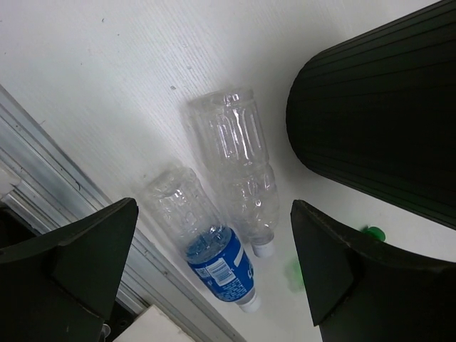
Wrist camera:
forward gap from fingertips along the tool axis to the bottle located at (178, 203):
10.4 centimeters
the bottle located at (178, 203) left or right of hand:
left
